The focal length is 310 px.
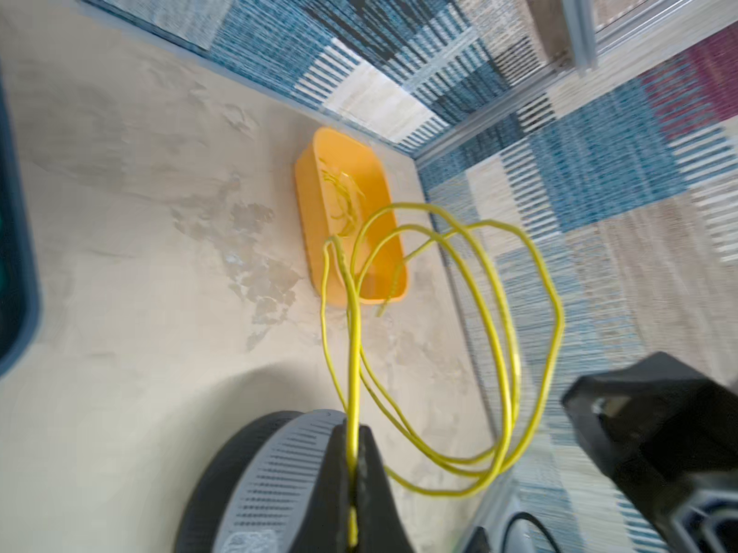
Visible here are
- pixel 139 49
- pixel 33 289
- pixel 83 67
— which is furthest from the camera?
pixel 139 49

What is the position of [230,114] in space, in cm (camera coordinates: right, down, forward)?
(-18.3, -20.1, 39.5)

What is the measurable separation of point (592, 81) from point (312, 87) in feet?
1.802

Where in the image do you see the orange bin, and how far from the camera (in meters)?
(312,225), 0.411 meters

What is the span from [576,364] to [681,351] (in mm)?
157

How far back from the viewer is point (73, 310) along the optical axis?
23.1 cm

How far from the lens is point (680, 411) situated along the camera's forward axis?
0.527 ft

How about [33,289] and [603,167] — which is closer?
[33,289]

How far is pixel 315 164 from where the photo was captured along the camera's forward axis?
1.314ft

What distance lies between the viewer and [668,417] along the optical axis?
16.1 centimetres

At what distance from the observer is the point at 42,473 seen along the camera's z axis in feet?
0.659

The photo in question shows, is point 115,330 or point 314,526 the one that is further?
point 115,330

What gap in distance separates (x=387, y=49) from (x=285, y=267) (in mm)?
379

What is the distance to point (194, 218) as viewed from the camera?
32.3 centimetres

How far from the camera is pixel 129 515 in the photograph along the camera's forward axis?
0.229 m

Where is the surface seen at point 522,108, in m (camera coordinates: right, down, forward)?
(0.341, -0.353, 0.700)

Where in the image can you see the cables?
[354, 364]

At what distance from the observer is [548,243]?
26.88 inches

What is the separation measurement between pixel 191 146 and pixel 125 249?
13.9cm
